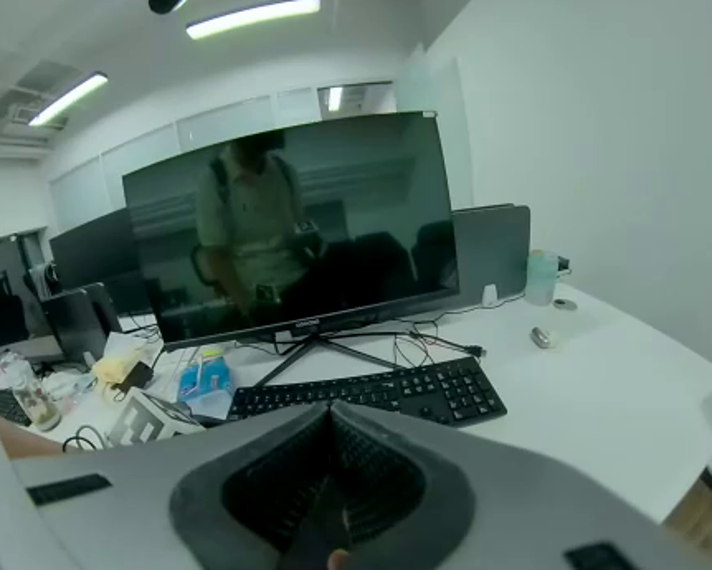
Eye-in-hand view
Query: How far is the spot at (187, 114) to the spot at (213, 121), in metres? Return JSON.
Result: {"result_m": 0.34}
Query: the spot at (493, 114) further from lens than the spot at (374, 95)
Return JSON.
Result: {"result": false}
Query: Measure the spot at (466, 114) to the spot at (238, 95), straight line. In metres, please. Return JSON.
Result: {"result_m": 2.33}
Query: From where the camera sits, does the spot at (473, 357) lie nearer than the spot at (187, 114)? Return JSON.
Result: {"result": true}
